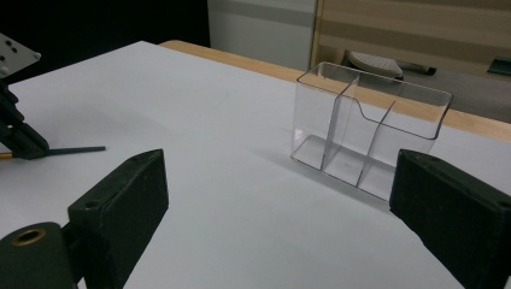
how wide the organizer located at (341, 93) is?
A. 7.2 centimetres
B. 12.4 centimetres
B.
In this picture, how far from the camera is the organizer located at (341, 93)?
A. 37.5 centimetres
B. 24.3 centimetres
B.
